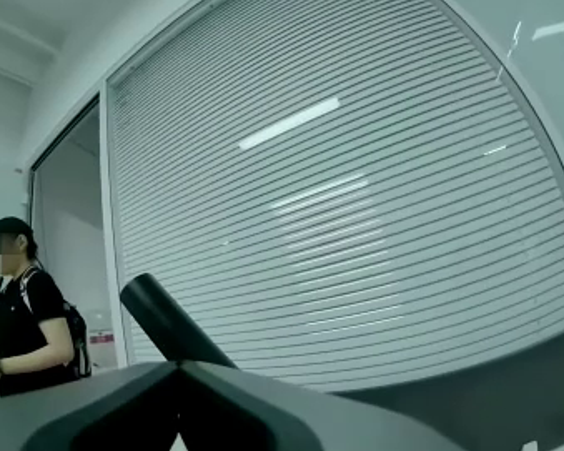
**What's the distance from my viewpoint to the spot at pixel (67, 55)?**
The depth is 116.4 cm.

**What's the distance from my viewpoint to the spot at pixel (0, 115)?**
The depth is 105.3 cm.

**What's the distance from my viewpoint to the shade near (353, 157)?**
The depth is 58.2 cm.

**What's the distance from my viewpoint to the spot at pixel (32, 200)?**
The depth is 108.7 cm.

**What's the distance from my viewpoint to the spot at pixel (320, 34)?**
The depth is 65.8 cm.

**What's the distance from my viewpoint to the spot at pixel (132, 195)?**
The depth is 75.7 cm.

